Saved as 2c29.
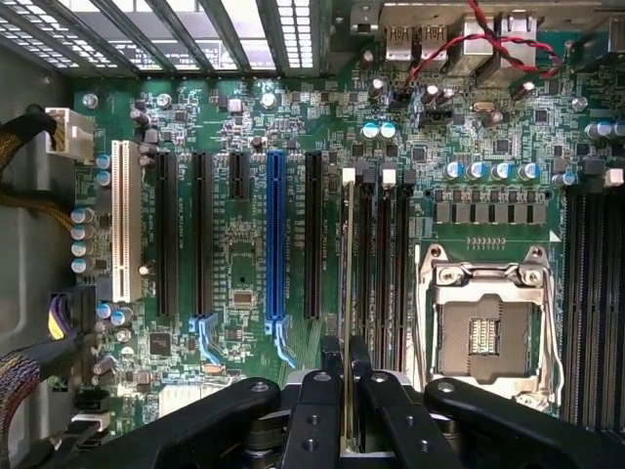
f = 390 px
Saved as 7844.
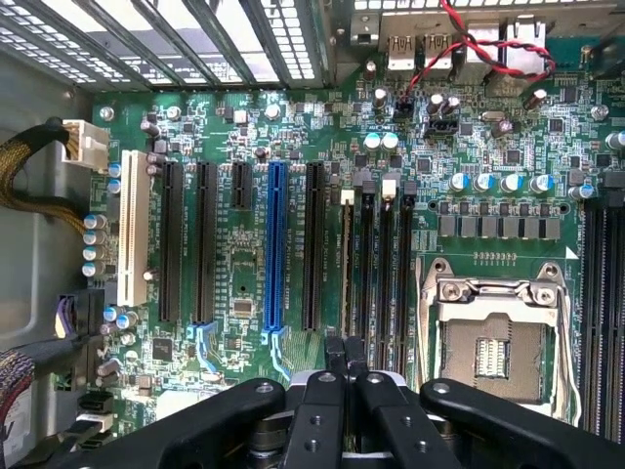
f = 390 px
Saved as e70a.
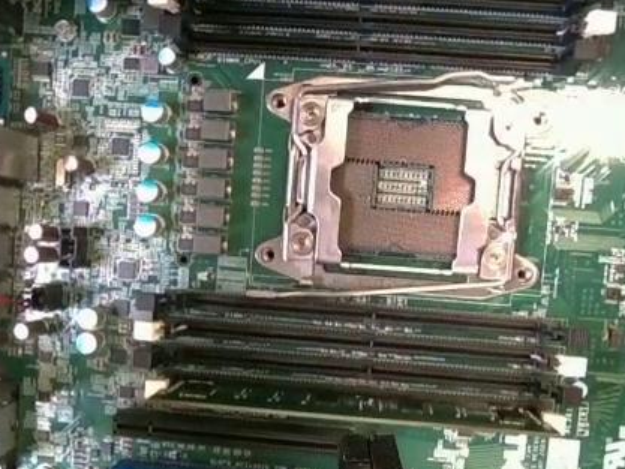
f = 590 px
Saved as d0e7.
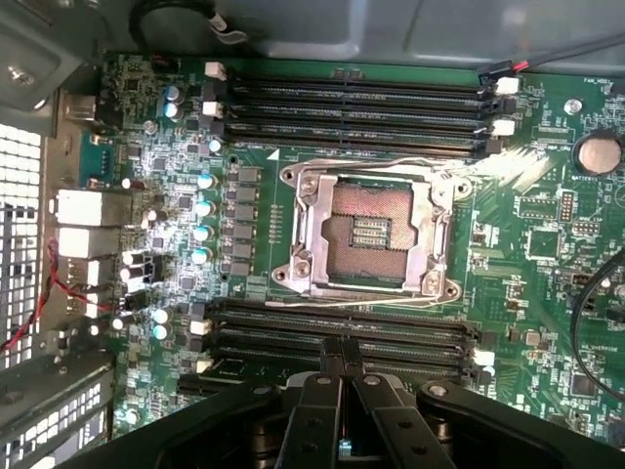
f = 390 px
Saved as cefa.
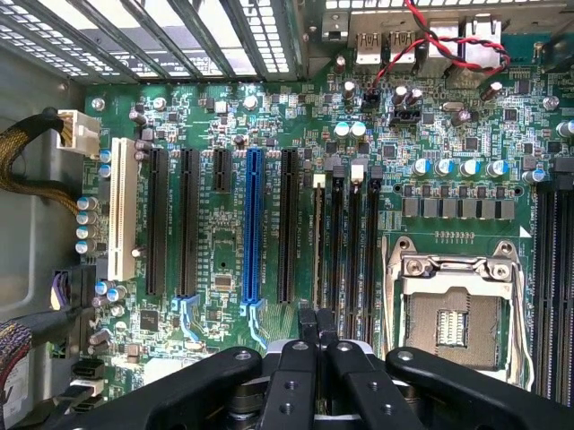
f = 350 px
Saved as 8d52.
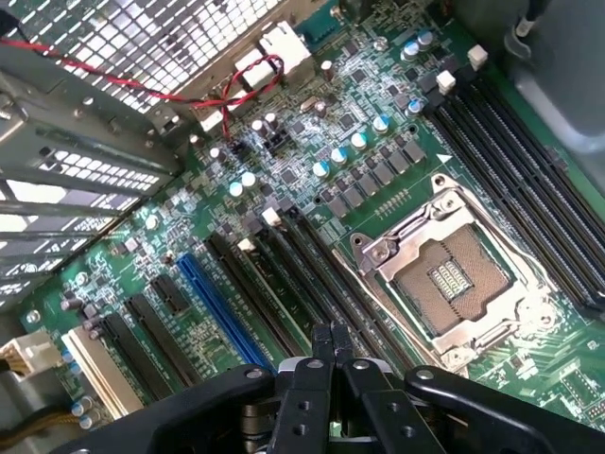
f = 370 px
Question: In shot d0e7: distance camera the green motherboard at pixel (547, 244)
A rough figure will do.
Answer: Around 200 mm.

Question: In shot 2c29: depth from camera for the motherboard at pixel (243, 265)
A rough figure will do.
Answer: Around 215 mm.

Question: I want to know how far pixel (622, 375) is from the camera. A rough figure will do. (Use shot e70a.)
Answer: Around 208 mm.

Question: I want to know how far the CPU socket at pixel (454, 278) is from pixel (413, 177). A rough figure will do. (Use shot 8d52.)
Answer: Around 60 mm.

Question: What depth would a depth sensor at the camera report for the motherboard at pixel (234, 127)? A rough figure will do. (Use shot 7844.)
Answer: Around 217 mm.

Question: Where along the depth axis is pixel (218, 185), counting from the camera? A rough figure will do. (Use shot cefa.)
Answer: Around 207 mm.

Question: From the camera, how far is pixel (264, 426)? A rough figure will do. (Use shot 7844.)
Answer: Around 97 mm.

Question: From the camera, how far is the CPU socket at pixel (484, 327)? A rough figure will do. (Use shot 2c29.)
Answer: Around 212 mm.

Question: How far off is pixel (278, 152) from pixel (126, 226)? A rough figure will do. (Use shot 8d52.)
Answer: Around 104 mm.

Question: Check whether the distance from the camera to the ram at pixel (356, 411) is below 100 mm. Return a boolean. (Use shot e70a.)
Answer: False

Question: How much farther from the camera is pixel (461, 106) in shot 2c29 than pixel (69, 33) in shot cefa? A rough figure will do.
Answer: 46 mm.

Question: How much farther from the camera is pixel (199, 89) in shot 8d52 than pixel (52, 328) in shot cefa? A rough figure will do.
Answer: 32 mm.

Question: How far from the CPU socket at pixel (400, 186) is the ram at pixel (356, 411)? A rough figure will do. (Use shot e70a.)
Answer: Around 82 mm.

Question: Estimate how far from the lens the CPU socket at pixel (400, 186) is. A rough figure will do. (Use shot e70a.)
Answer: Around 214 mm.

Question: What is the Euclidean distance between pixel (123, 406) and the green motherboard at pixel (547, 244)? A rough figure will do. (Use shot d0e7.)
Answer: Around 257 mm.

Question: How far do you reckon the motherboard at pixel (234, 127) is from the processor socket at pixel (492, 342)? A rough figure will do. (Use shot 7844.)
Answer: Around 181 mm.

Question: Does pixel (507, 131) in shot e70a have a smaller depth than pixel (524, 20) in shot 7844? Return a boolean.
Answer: False

